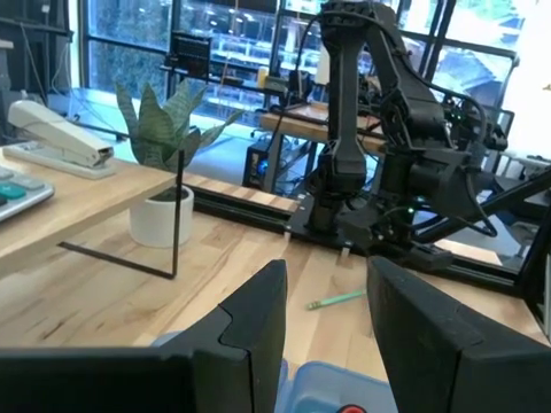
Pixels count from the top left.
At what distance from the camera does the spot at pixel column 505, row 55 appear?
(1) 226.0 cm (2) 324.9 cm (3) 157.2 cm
2
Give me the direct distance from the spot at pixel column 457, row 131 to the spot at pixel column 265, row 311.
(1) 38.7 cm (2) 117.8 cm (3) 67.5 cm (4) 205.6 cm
4
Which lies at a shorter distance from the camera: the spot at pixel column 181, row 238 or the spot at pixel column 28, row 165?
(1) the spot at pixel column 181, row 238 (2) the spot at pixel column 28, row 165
2
